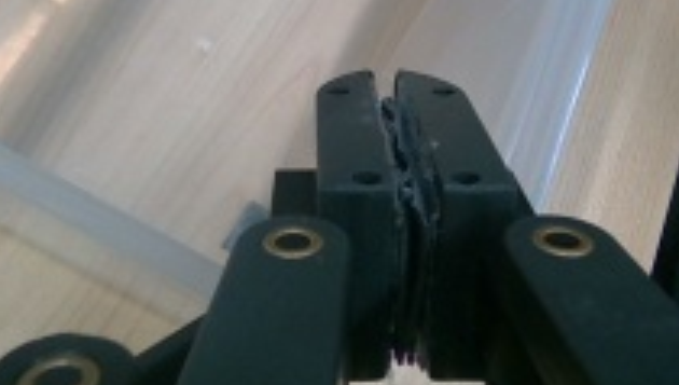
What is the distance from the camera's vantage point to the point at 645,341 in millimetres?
63

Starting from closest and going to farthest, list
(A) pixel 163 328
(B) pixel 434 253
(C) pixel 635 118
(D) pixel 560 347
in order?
(D) pixel 560 347
(B) pixel 434 253
(A) pixel 163 328
(C) pixel 635 118

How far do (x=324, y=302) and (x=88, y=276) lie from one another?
0.134 m

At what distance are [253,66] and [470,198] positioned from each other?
0.140m

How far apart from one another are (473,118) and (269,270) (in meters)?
0.043

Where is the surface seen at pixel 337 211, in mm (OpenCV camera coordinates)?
(0, 2, 86)

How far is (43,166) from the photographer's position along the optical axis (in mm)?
190

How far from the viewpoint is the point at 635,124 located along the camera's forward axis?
23.9 centimetres

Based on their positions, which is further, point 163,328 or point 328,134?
point 163,328

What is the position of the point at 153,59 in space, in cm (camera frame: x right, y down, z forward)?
(-5.5, -3.9, 20.6)

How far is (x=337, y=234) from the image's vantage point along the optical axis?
80 millimetres

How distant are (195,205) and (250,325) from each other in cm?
13.4

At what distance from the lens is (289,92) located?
0.212 metres

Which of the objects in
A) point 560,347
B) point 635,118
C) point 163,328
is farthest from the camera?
point 635,118

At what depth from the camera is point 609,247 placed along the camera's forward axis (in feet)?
0.248

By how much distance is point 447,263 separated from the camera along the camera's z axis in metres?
0.087

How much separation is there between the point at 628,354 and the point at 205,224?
0.486ft

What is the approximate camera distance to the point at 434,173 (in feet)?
0.295

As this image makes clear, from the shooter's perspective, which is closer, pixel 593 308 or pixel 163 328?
pixel 593 308

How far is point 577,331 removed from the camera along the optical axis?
64 millimetres

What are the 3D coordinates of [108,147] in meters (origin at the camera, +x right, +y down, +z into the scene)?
(-0.065, -0.013, 0.195)

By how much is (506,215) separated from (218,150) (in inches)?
5.12

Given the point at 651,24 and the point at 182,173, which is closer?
the point at 182,173
